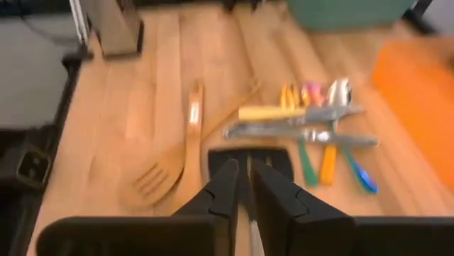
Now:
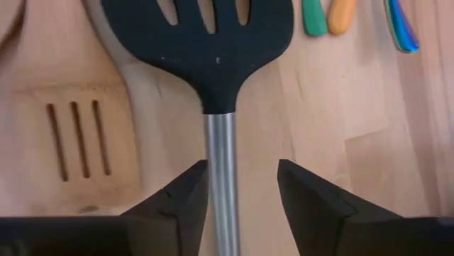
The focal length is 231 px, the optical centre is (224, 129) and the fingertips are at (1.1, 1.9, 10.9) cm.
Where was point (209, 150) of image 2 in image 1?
[251, 241]
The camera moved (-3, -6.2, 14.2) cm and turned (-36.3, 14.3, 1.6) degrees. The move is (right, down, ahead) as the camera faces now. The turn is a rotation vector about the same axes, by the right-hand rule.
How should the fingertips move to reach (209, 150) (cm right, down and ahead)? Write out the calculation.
In image 1: (251, 241)
Lens distortion: small
With the camera's turn undone = (251, 241) rotated by (36.3, -14.3, -1.6) degrees = (192, 86)
Shift in y = 86 − 150 = -64 px
Pixels from centre = 86 − 129 = -43 px
Depth = (focal length × move down − pixels from centre × move ahead) ÷ shift = (231 × (-6.2) − (-43) × 14.2) ÷ (-64) = (-1432.2 − (-610.6)) ÷ (-64) = -821.6 ÷ (-64) = 12.8 cm
Right of the camera = (x − centre x) × depth ÷ focal length = (209 − 224) × 12.8 ÷ 231 = -0.8 cm
Down from the camera = (y − centre y) × depth ÷ focal length = (150 − 129) × 12.8 ÷ 231 = 1.2 cm
Offset = (right, down, depth) − fingertips = (-0.8, 1.2, 12.8) − (1.1, 1.9, 10.9) = (-1.9, -0.7, 1.9) cm
Between the fingers? no
